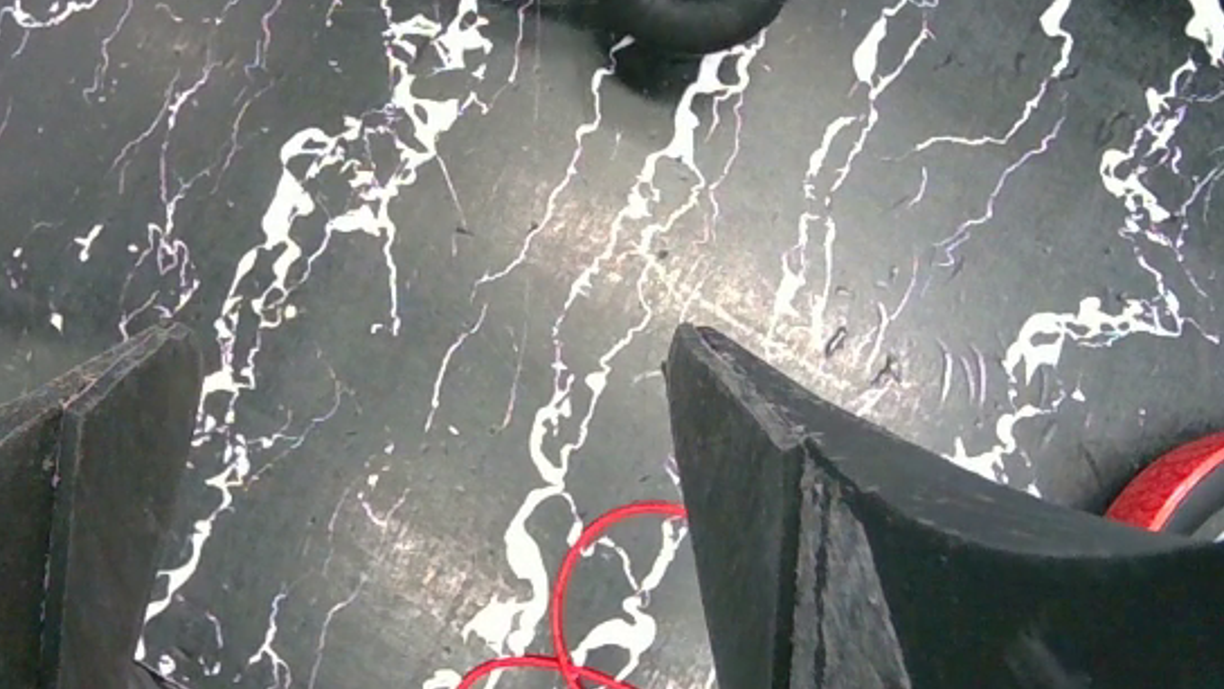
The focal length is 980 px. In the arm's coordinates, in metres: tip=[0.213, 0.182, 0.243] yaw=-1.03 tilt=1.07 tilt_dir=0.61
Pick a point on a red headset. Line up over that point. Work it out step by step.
Red headset: pixel (1198, 460)
Spot straight below the gripper: (534, 392)
Offset right in the image: about 0.216 m
Offset up in the image: about -0.026 m
Image right, in the arm's axes = (cos(yaw), sin(yaw)) = (cos(-1.03), sin(-1.03)) = (0.515, -0.857)
Image up, in the arm's axes = (-sin(yaw), cos(yaw)) = (0.857, 0.515)
Move = offset right * image right + offset up * image up = 0.216 * (0.515, -0.857) + (-0.026) * (0.857, 0.515) = (0.089, -0.199) m
New position = tip + move = (0.213, 0.182) + (0.089, -0.199) = (0.302, -0.017) m
Distance to move = sqrt(0.089^2 + (-0.199)^2) = 0.218 m
Lined up already (within 0.02 m)? 0.218 >= 0.02, so no
